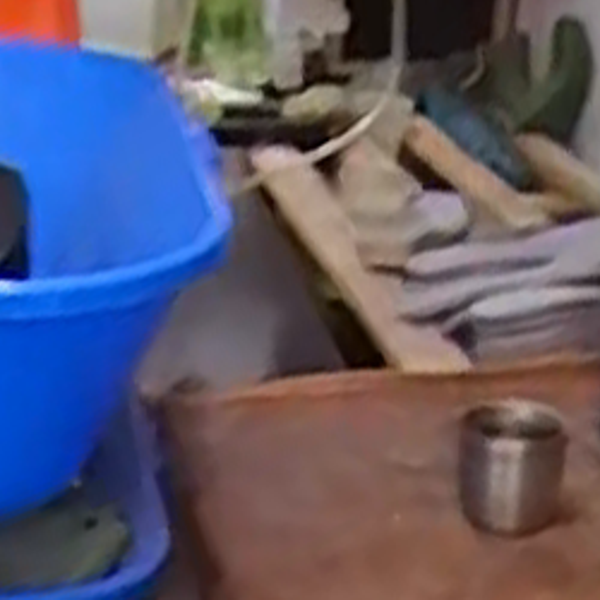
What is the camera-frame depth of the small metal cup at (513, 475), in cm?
100.8
